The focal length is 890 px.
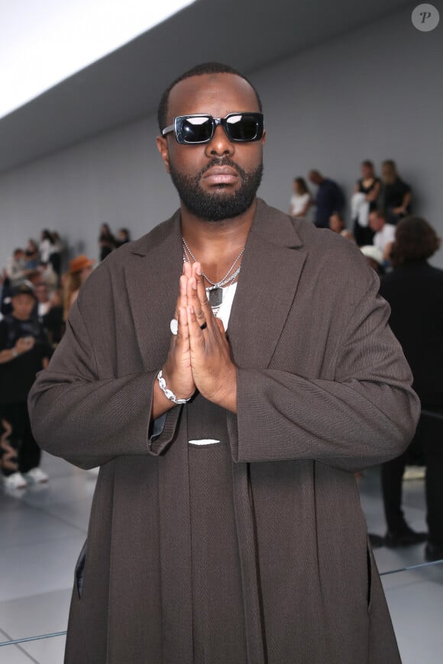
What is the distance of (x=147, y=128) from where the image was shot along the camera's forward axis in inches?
758

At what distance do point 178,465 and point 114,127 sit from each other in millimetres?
19901

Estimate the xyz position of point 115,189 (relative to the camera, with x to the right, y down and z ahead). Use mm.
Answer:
(-2501, -3368, 21016)

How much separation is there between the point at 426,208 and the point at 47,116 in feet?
31.7

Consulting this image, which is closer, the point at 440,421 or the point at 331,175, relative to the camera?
the point at 440,421

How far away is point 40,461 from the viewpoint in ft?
20.0

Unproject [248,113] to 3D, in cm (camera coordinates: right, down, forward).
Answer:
(5, -42, 172)

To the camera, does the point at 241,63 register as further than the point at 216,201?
Yes

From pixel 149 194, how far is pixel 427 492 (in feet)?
50.0

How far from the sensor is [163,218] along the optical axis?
19.0 metres

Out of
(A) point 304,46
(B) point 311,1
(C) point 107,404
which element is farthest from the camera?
(A) point 304,46

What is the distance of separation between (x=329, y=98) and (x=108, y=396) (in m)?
13.3

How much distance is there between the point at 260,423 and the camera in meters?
1.59

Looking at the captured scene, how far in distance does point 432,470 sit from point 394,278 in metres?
1.09

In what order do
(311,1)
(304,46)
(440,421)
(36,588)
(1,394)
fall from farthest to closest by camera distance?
(304,46) > (311,1) > (1,394) > (440,421) > (36,588)

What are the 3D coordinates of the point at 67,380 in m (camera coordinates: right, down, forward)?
(-0.31, 0.10, 1.78)

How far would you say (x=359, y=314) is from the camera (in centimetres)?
167

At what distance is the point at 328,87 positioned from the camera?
46.6ft

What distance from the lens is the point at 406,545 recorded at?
4.86 meters

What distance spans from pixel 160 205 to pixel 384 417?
58.1ft

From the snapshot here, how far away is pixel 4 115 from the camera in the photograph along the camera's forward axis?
722 inches

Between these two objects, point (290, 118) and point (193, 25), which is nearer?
point (193, 25)

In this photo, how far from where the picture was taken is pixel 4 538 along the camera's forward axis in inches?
185
